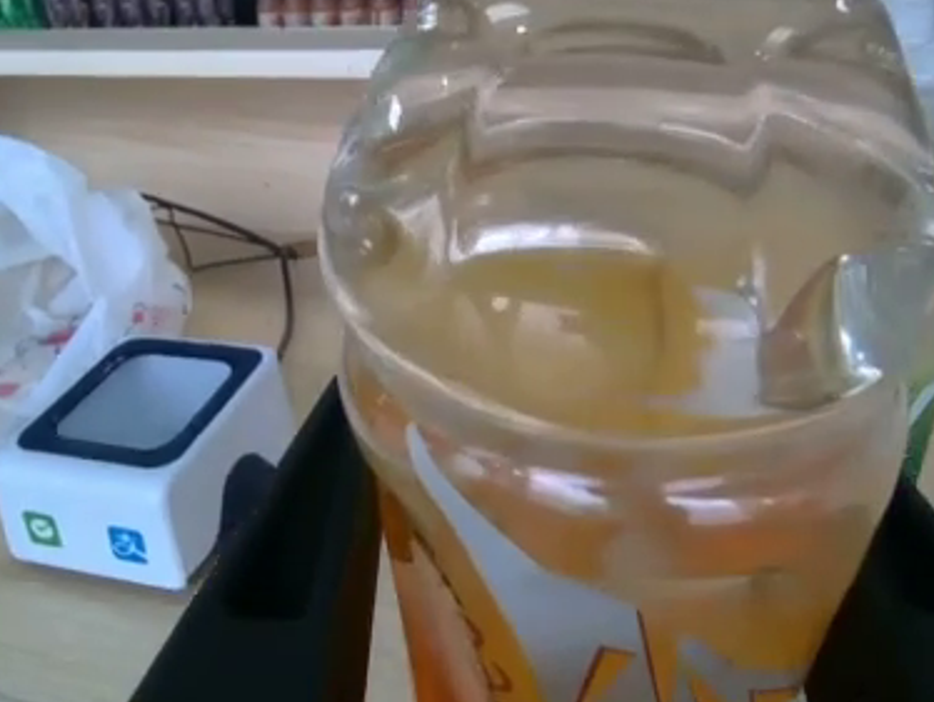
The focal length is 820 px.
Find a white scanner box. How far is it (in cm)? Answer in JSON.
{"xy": [108, 475], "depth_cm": 35.2}
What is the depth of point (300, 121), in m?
0.716
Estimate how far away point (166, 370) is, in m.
0.419
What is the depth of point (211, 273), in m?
0.709
